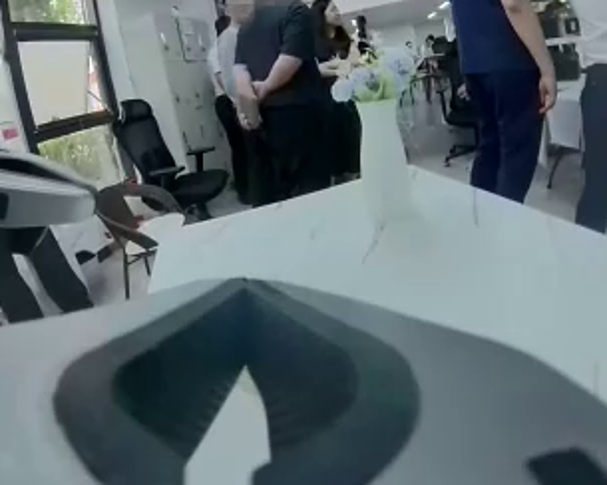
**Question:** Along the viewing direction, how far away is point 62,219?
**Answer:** About 0.17 m.

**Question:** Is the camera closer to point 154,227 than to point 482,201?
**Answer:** No.

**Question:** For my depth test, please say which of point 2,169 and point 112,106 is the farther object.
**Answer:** Point 112,106.

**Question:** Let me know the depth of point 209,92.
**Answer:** About 2.68 m.

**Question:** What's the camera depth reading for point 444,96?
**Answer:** About 2.73 m.

